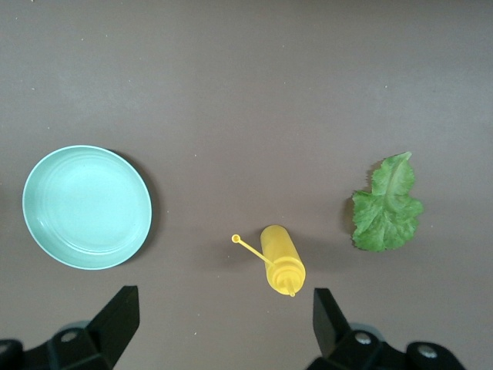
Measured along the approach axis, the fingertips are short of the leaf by 0.31 m.
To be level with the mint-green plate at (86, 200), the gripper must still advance 0.32 m.
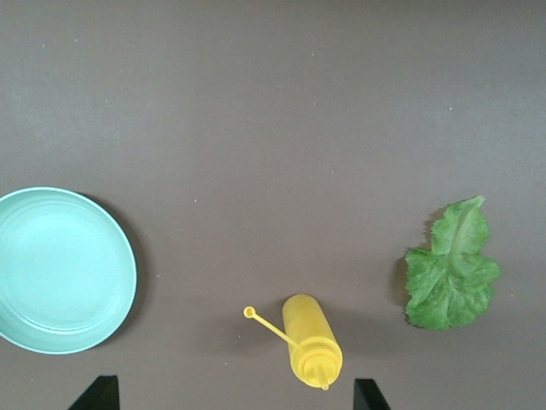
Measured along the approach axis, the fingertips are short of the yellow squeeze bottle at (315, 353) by 0.18 m.
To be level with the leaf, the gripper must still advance 0.31 m.
